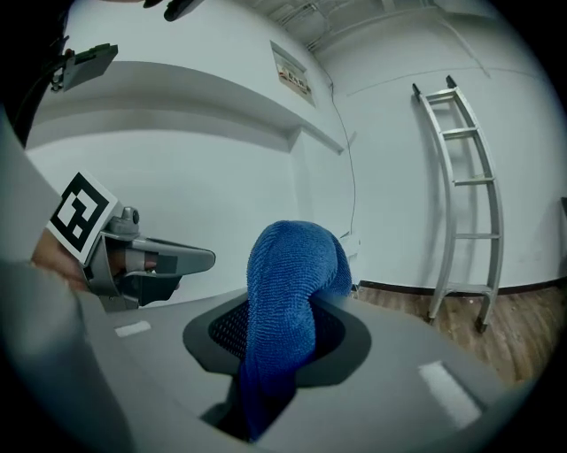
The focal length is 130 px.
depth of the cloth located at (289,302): 7.0 cm.
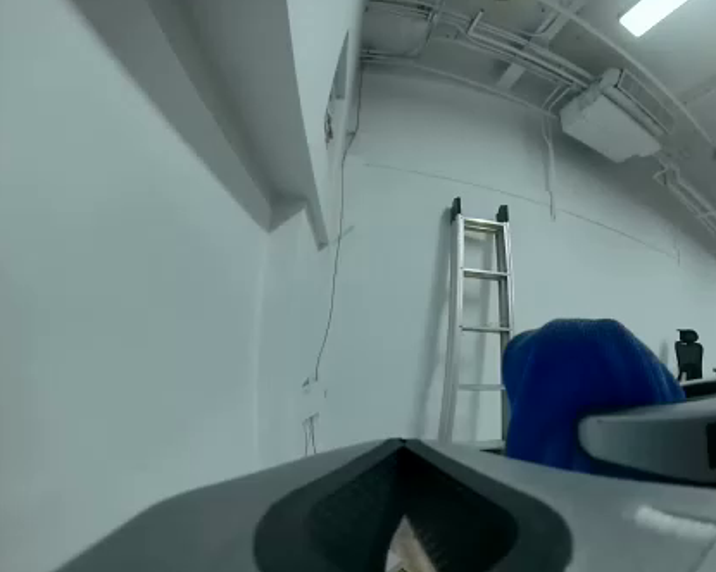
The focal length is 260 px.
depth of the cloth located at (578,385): 9.9 cm.
